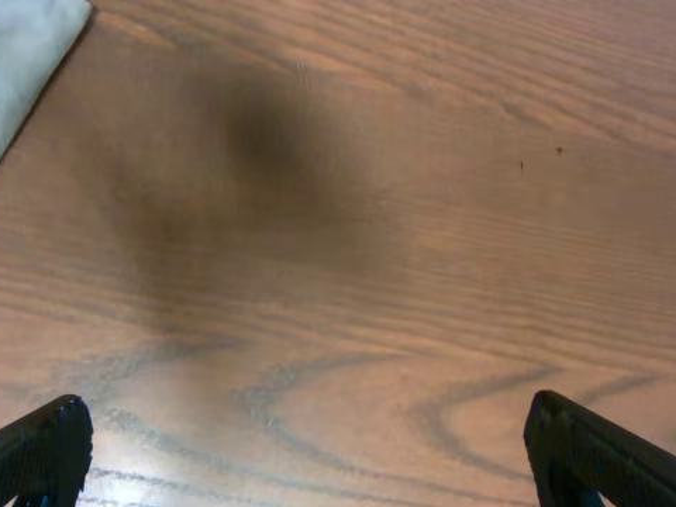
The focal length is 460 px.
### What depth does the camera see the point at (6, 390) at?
227 mm

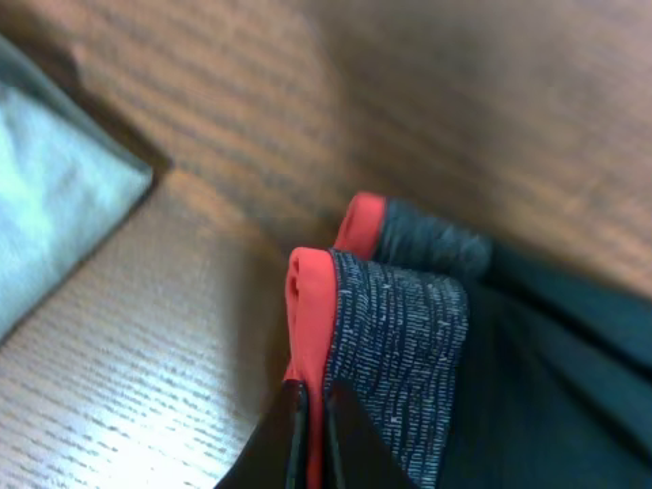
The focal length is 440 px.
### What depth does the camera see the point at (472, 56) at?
171 mm

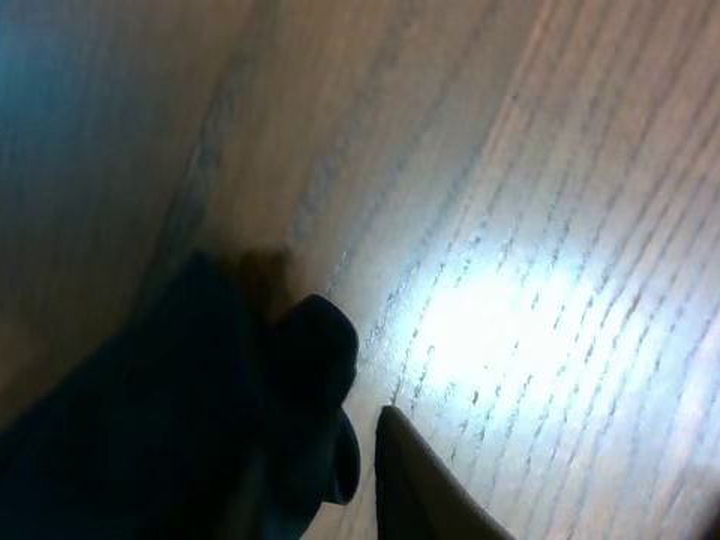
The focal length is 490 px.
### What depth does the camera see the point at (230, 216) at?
101 mm

